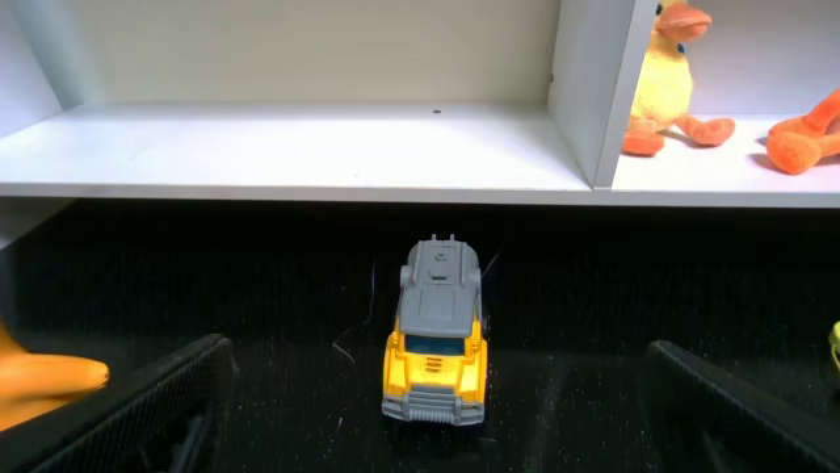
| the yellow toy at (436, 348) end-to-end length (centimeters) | 11.0 |
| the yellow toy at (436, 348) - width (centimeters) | 5.1 |
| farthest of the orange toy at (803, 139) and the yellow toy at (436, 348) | orange toy |
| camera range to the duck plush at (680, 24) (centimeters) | 30.5 |
